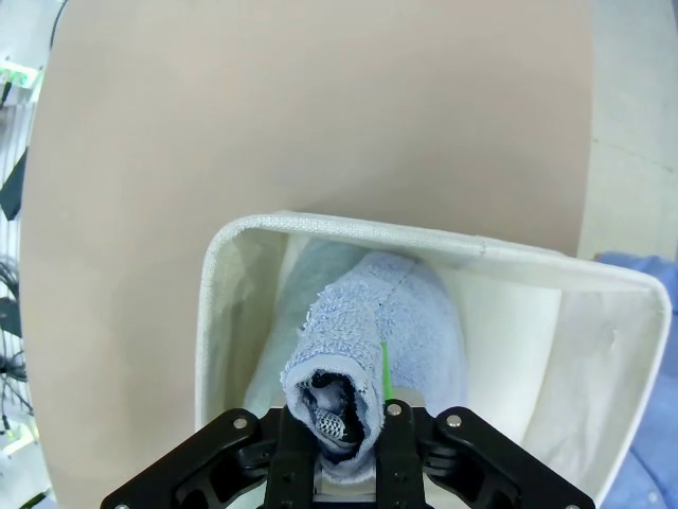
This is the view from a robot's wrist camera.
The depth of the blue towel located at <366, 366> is 9cm.
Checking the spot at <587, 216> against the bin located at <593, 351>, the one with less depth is the bin located at <593, 351>.
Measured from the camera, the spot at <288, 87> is 31cm away.
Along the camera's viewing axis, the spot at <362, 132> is 31cm out.
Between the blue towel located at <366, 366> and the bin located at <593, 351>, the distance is 26cm.
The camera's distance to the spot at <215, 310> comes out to 20cm.
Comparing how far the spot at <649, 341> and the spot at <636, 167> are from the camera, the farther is the spot at <636, 167>.
